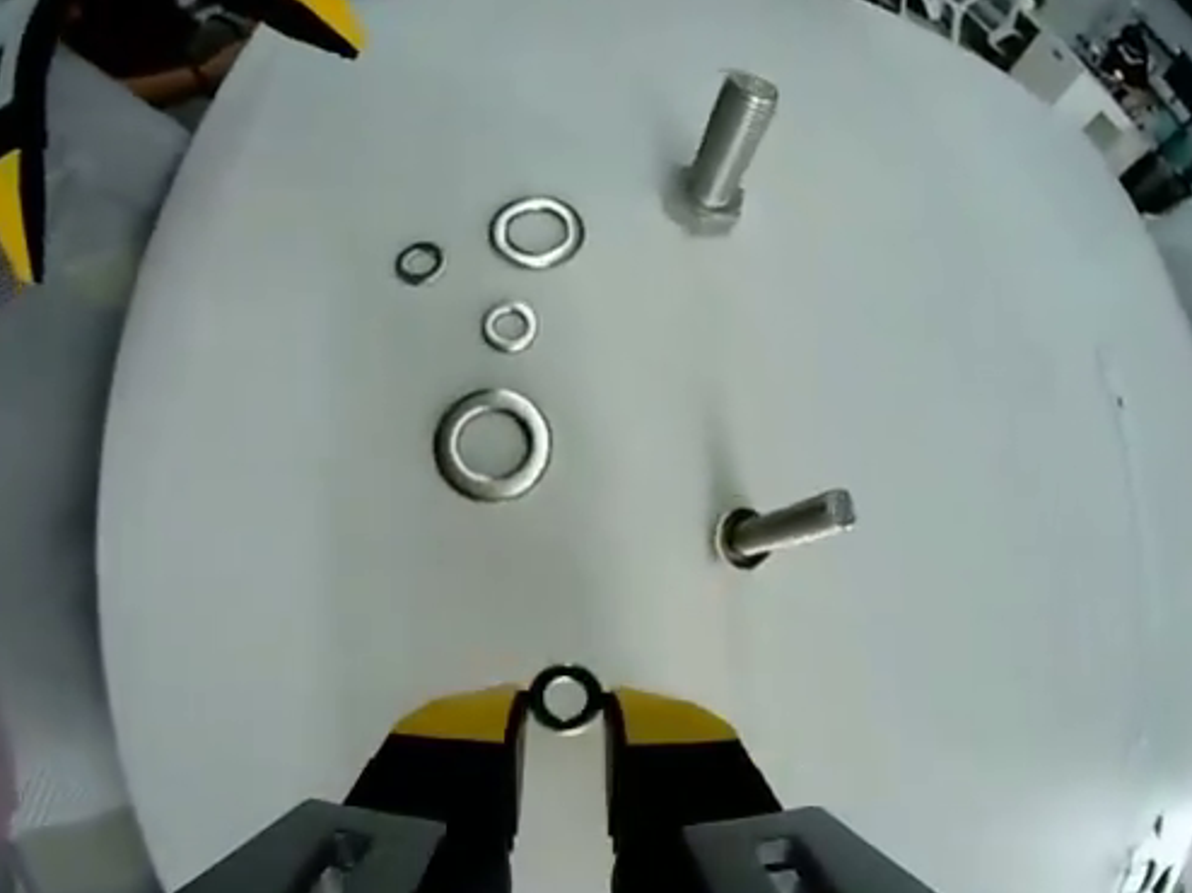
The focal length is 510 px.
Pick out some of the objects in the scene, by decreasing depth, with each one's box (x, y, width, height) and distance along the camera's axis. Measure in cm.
- silver metal bolt: [666, 72, 113, 162], 16.6 cm
- silver metal bolt: [714, 490, 143, 80], 13.6 cm

